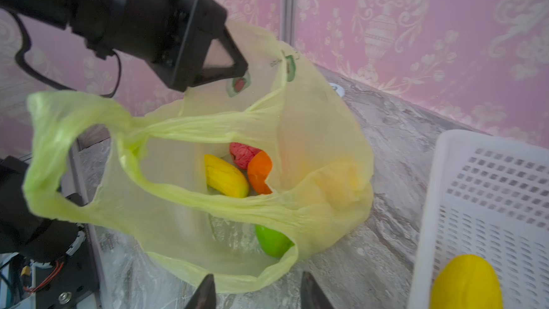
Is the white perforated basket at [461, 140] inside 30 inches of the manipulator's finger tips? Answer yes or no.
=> Yes.
